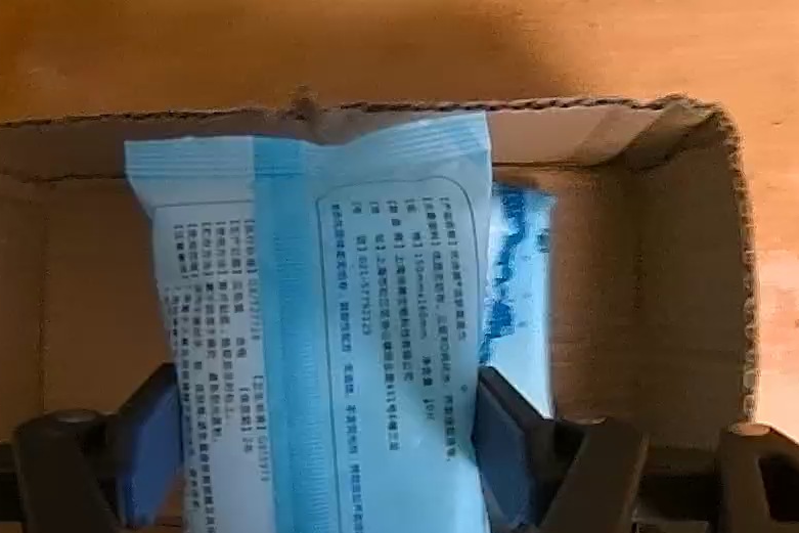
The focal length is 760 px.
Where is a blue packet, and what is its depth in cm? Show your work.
Position in the image: (319, 277)
Edge pixels: (181, 390), (476, 364)
Size in the image = sqrt((476 - 181)^2 + (390 - 364)^2) = 296 px
Actual size ≈ 5.0 cm
Depth = focal length * actual size / size in the image = 760 * 5.0 / 296 = 12.8 cm
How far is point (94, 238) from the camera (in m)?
0.265
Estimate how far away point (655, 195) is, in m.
0.220
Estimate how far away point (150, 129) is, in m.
0.201
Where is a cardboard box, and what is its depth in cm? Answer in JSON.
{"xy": [24, 231], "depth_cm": 25.7}
